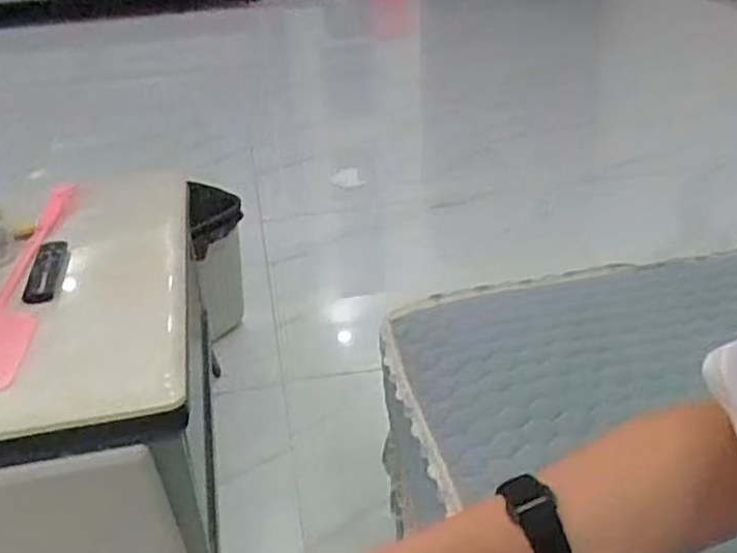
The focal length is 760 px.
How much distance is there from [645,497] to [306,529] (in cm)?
92.5

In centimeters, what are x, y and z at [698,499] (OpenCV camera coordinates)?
(18.7, 12.6, 43.5)

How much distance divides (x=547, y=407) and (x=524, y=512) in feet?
1.07

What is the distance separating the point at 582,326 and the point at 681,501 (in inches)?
16.78

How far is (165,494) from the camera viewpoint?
2.777 ft

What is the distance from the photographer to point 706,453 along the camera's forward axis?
43.6cm

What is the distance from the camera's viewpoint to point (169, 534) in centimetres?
87.6

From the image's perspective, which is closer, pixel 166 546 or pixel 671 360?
pixel 671 360

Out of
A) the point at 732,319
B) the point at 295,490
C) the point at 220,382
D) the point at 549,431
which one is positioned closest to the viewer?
the point at 549,431

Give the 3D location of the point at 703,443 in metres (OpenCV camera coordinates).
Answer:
(0.191, 0.095, 0.437)

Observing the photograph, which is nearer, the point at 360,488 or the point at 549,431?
the point at 549,431

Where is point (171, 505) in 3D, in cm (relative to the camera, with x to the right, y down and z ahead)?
(-22.5, 26.1, 86.4)

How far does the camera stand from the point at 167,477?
844mm

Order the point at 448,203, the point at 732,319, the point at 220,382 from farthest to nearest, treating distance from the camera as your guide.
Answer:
the point at 448,203 > the point at 220,382 > the point at 732,319

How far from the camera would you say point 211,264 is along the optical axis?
1587 millimetres

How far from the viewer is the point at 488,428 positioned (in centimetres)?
75.4

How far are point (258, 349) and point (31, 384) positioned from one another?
1.05 m

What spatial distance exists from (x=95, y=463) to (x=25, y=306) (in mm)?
265

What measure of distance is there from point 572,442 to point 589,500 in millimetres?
299

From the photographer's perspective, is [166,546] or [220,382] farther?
[220,382]

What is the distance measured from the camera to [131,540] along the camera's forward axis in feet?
2.87

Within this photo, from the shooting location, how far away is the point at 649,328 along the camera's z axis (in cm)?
83.3

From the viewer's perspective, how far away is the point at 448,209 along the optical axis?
2.13 metres
